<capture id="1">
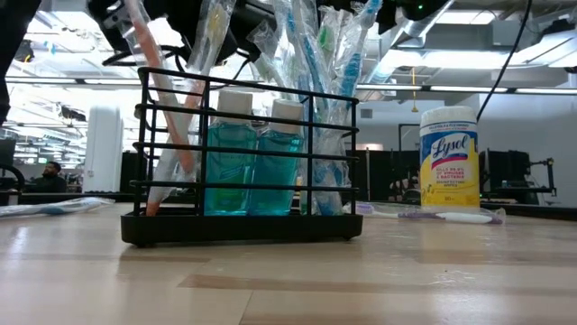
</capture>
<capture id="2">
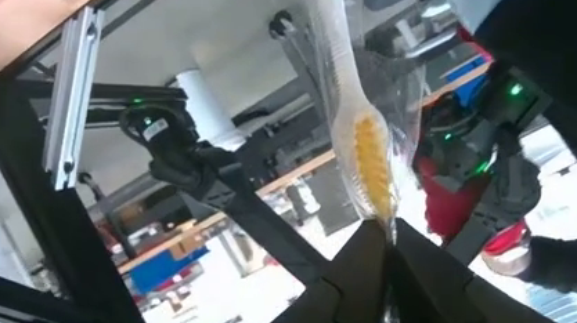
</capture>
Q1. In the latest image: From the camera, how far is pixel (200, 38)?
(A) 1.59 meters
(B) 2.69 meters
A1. B

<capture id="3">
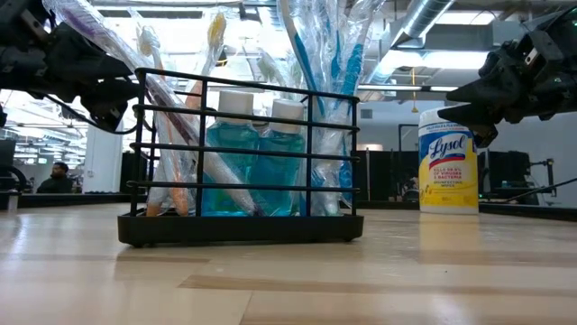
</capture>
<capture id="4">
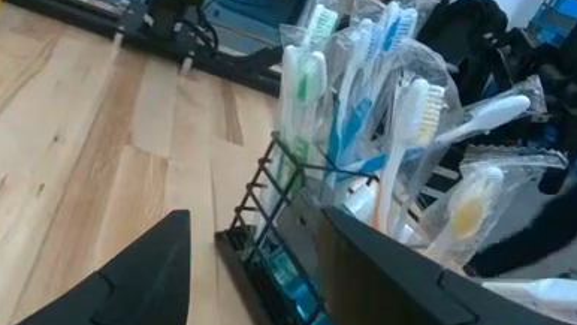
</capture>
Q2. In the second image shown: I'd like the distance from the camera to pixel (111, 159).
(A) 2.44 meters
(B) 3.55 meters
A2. B

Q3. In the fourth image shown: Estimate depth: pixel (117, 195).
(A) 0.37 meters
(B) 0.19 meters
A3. A

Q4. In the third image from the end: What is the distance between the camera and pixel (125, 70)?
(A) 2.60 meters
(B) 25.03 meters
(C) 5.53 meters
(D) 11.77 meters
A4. A

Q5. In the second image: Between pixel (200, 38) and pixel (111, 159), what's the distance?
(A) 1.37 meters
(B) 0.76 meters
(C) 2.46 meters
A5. A

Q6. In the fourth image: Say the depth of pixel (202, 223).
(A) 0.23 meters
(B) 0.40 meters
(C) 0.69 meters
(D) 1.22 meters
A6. B

